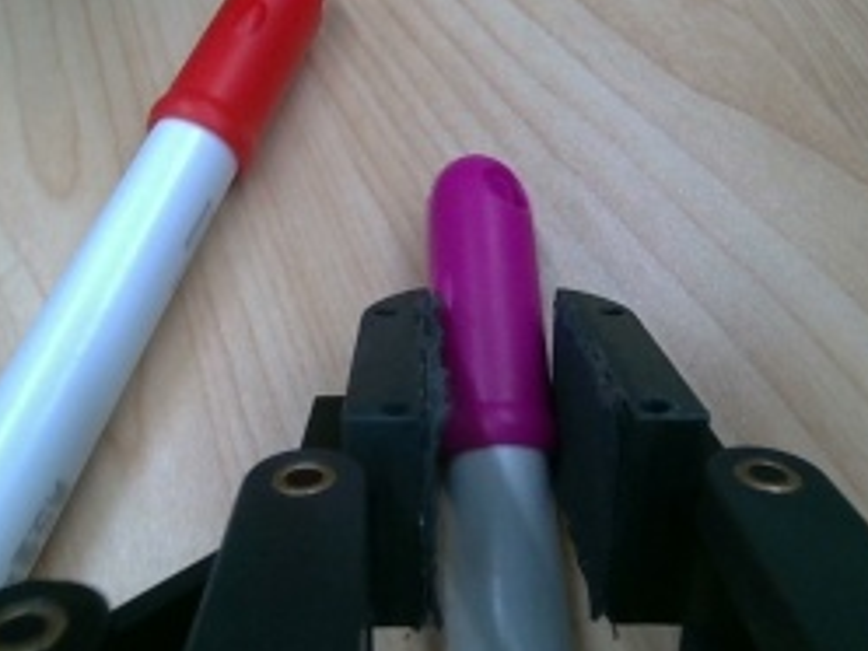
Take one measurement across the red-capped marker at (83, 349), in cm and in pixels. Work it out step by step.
True size ≈ 1.4 cm
Edges: (38, 322), (128, 376)
Size in pixels = sqrt((128 - 38)^2 + (376 - 322)^2) = 105 px
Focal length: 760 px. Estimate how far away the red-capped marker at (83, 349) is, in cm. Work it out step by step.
Depth = focal length * true size / size in pixels = 760 * 1.4 / 105 = 10.1 cm
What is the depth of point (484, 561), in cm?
7.7
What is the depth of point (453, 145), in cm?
13.6
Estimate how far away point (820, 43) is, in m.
0.15
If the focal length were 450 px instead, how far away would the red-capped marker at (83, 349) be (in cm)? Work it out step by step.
Depth = focal length * true size / size in pixels = 450 * 1.4 / 105 = 6.0 cm
